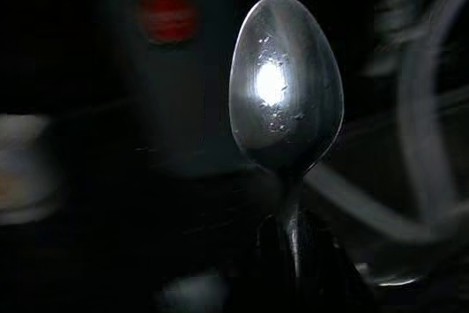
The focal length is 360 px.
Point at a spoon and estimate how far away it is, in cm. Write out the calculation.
Position in the image: (285, 80)
Edge pixels: (236, 141), (333, 141)
Size in pixels = 333 - 236 = 97 px
True size ~ 3.5 cm
Distance from the camera = focal length * true size / size in pixels = 360 * 3.5 / 97 = 13.0 cm
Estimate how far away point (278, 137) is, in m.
0.125
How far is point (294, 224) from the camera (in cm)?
9.7
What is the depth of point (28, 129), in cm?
36.1
